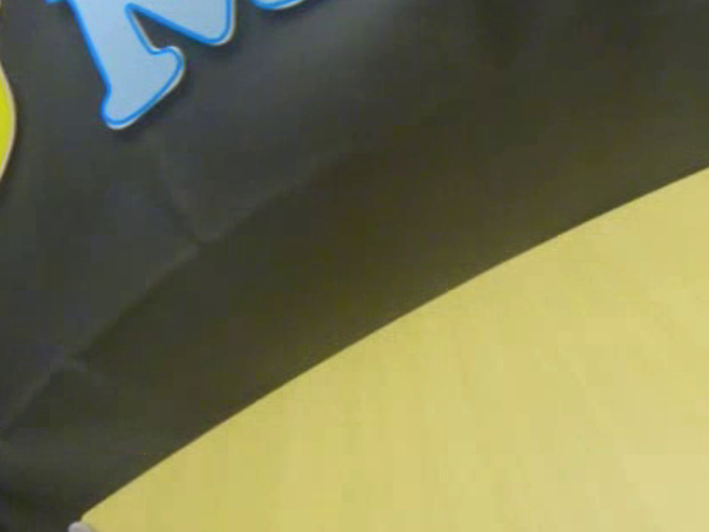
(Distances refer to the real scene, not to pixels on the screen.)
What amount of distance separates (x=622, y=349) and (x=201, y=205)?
1.398 feet

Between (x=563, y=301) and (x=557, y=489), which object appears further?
(x=563, y=301)

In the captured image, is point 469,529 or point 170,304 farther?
point 170,304

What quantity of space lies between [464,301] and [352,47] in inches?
12.54

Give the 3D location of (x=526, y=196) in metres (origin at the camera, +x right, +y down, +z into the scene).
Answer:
(0.172, -0.085, 0.569)

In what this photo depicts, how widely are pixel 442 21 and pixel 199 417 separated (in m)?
0.574

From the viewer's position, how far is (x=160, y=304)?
2.042ft

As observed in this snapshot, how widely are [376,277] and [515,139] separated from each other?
21.5 cm

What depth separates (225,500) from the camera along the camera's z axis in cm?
55.4

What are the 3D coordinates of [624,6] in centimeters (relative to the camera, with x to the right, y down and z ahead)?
(21.4, -30.2, 45.8)

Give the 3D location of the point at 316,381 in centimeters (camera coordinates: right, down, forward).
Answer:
(-4.6, 14.6, 64.7)

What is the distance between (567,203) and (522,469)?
34.7cm

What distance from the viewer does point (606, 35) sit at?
1.558 ft

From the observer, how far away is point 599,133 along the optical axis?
0.531 metres

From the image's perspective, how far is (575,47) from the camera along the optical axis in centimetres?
48.3

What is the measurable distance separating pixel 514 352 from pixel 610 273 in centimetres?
12.3

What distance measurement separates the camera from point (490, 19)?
470 millimetres

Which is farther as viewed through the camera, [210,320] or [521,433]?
[210,320]

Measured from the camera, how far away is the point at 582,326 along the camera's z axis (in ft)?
1.422

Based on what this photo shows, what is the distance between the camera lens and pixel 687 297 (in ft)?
1.254

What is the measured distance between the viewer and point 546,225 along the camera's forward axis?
0.588 meters
